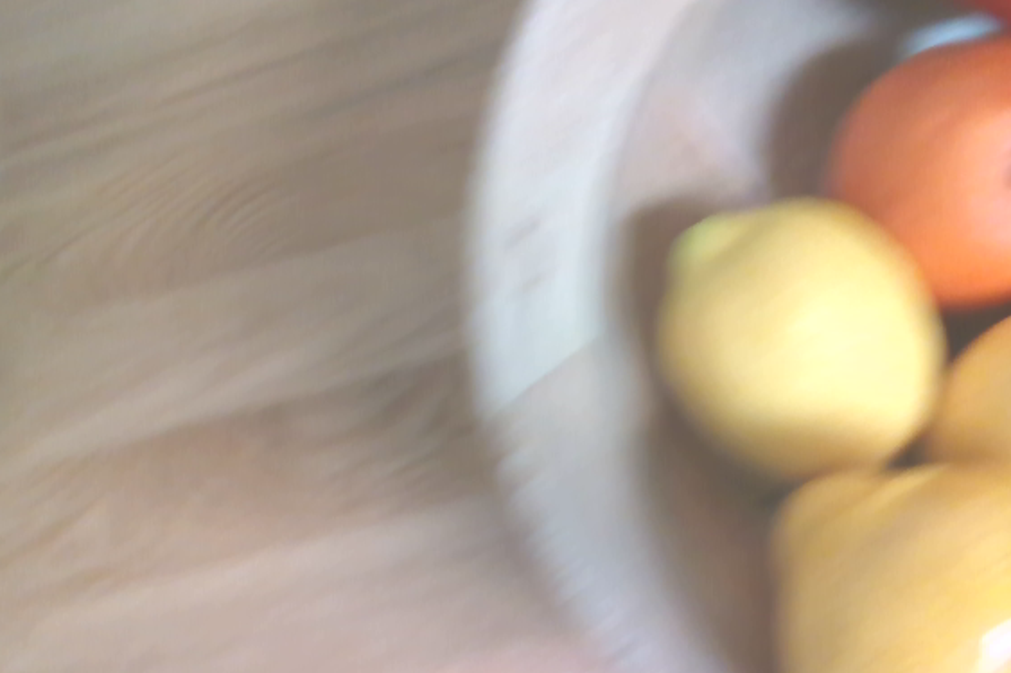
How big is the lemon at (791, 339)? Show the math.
Actual span ≈ 8.3 cm
Endpoints: (661, 367), (934, 310)
Span in the image = √((934 − 661)² + (367 − 310)²) = 279 px
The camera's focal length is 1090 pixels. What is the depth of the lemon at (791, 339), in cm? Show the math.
Depth = focal length × actual span / span in the image = 1090 × 8.3 / 279 = 32.4 cm
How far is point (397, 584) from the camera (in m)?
0.371
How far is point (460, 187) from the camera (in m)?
0.389
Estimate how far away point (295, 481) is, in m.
0.380
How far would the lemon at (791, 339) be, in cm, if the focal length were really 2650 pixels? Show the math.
Depth = focal length × actual span / span in the image = 2650 × 8.3 / 279 = 78.8 cm
